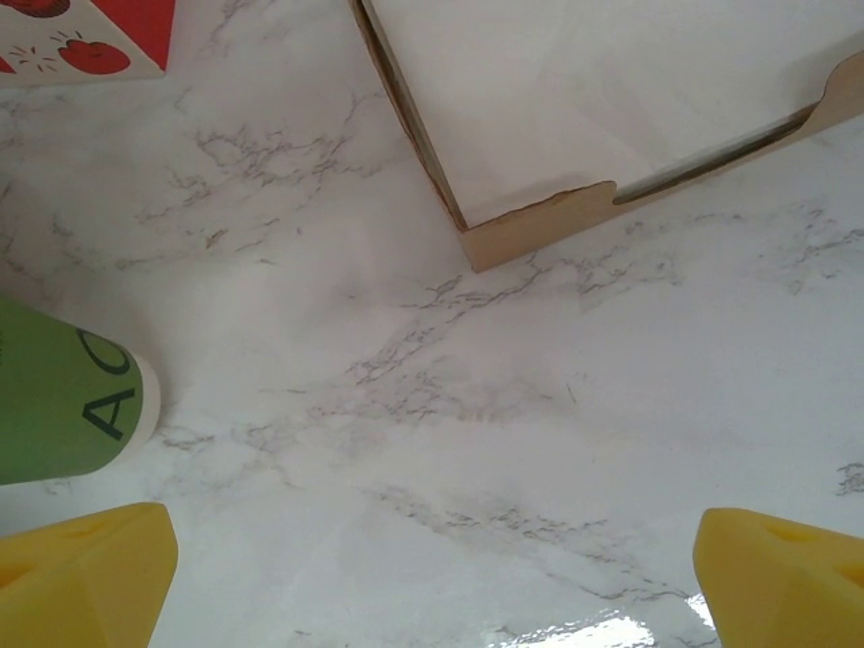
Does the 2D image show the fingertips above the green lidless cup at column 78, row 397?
No.
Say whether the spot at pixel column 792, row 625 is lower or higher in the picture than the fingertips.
The spot at pixel column 792, row 625 is lower in the picture.
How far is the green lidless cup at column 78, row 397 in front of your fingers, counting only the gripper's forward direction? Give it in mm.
The green lidless cup at column 78, row 397: 110 mm.
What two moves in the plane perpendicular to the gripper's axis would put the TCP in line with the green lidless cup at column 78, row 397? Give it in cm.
To center the green lidless cup at column 78, row 397 on the tool axis, the gripper moves 14.4 cm to the left and 4.2 cm down.
